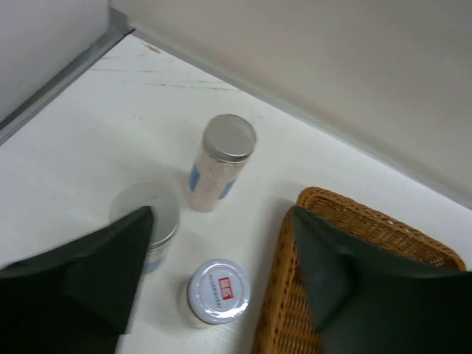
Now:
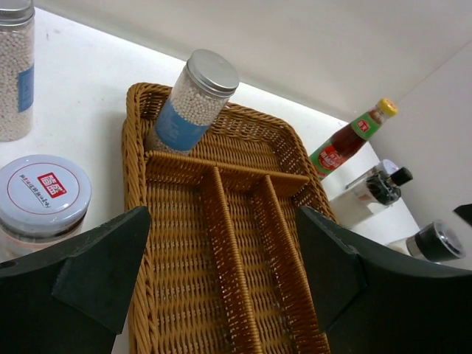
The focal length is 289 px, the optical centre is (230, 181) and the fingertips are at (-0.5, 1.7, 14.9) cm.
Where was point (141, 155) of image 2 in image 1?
[293, 262]
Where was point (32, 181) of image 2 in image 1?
[214, 282]
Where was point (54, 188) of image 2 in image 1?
[226, 291]
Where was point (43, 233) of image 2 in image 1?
[209, 322]
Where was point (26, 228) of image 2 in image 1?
[201, 317]
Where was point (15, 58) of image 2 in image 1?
[230, 175]
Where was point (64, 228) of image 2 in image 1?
[220, 322]
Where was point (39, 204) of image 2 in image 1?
[214, 303]
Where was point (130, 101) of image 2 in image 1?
[299, 204]
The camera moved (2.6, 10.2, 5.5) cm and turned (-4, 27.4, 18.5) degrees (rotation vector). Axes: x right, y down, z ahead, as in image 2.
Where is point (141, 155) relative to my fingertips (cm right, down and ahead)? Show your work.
Same point in image 1: (293, 262)
Lens distortion: small
With the camera's turn undone = (293, 262) rotated by (4, -27.4, -18.5) degrees = (174, 239)
Parallax in y = 239 - 155 = 84 px
Pixels from centre = 239 - 181 = 58 px
Depth = (focal length · move down - pixels from centre · move ahead) / parallax = (289 · 10.2 - 58 · 5.5) / 84 = (2947.8 - 319) / 84 = 2628.8 / 84 = 31.3 cm
Right of the camera = (x - centre x) · depth / focal length = (141 - 230) · 31.3 / 289 = -9.6 cm
Down from the camera = (y - centre y) · depth / focal length = (155 - 181) · 31.3 / 289 = -2.8 cm
From the fingertips = (right, down, depth) - fingertips = (-9.6, -2.8, 31.3) - (-0.5, 1.7, 14.9) = (-9.1, -4.5, 16.4) cm
Between the fingers? no
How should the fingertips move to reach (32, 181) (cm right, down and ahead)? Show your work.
Same point in image 1: (214, 282)
Lens distortion: small
With the camera's turn undone = (214, 282) rotated by (4, -27.4, -18.5) degrees = (101, 294)
Parallax in y = 294 - 181 = 113 px
Pixels from centre = 294 - 181 = 113 px
Depth = (focal length · move down - pixels from centre · move ahead) / parallax = (289 · 10.2 - 113 · 5.5) / 113 = (2947.8 - 621.5) / 113 = 2326.3 / 113 = 20.6 cm
Right of the camera ≈ -14.3 cm
Down from the camera ≈ 0.0 cm
From the fingertips = (right, down, depth) - fingertips = (-14.3, 0.0, 20.6) - (-0.5, 1.7, 14.9) = (-13.8, -1.7, 5.7) cm
Between the fingers? no
